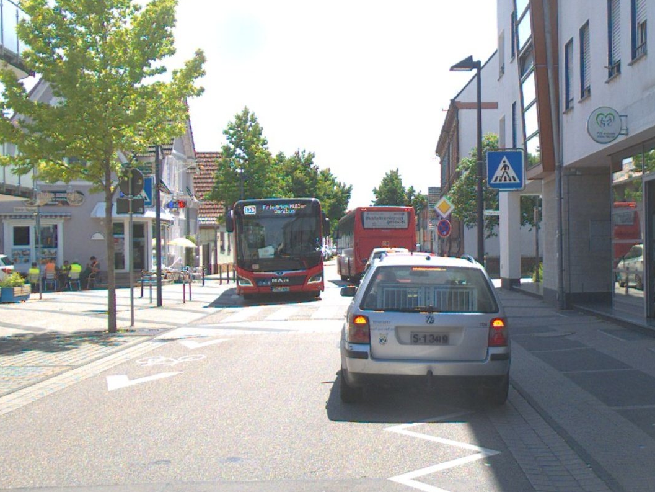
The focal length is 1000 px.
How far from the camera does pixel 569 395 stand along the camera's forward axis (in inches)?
406

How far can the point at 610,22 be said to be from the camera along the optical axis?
1813 cm

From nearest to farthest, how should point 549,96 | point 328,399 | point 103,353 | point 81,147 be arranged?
point 328,399 → point 103,353 → point 81,147 → point 549,96

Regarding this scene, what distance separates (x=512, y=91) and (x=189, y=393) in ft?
74.7

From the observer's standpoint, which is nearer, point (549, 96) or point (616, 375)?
point (616, 375)

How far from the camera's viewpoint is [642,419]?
8678 millimetres

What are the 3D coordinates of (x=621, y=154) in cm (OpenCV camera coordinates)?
(613, -181, 2041)

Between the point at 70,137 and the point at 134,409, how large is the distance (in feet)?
32.2

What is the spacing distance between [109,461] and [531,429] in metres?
3.50

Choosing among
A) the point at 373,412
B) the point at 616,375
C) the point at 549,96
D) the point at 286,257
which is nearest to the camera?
the point at 373,412

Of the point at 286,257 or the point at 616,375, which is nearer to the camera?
the point at 616,375

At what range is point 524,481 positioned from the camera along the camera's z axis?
6615 mm

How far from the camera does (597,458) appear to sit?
7.27 metres

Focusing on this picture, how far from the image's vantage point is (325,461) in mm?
7330

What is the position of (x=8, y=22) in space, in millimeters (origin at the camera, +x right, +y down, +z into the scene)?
(-7330, -4933, 24058)

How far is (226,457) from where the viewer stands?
7.56 meters

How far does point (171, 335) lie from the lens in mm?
19655

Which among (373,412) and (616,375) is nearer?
(373,412)

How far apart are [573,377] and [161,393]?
4736 mm

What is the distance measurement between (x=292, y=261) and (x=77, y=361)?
14.6 m

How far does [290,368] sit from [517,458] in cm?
614

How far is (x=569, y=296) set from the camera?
22.9 m

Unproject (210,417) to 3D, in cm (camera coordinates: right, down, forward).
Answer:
(-108, 152, 946)
